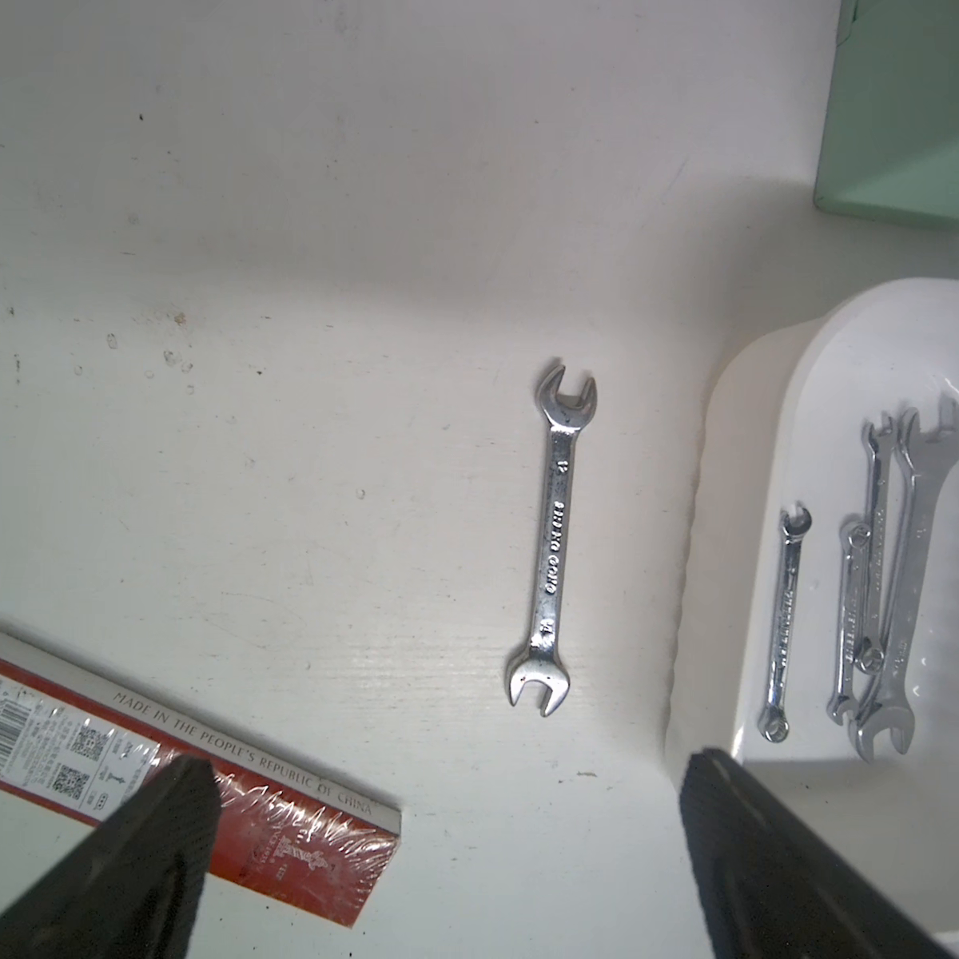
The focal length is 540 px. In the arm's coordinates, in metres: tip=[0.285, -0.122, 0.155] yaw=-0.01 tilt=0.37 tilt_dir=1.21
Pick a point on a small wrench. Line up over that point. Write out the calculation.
Small wrench: pixel (854, 531)
Going straight down, the gripper lands at: (412, 551)
Offset right in the picture ≈ 0.216 m
Offset up in the picture ≈ 0.003 m
Picture right, in the arm's axes = (cos(yaw), sin(yaw)) = (cos(-0.01), sin(-0.01)) = (1.000, -0.010)
Picture up, in the arm's axes = (-sin(yaw), cos(yaw)) = (0.010, 1.000)
Move = offset right · picture right + offset up · picture up = 0.216 · (1.000, -0.010) + 0.003 · (0.010, 1.000) = (0.216, 0.001) m
Target = tip + move = (0.285, -0.122) + (0.216, 0.001) = (0.501, -0.121) m
Distance to move = √(0.216² + 0.001²) = 0.216 m
Lined up before moving (within 0.02 m)? 0.216 ≥ 0.02, so no
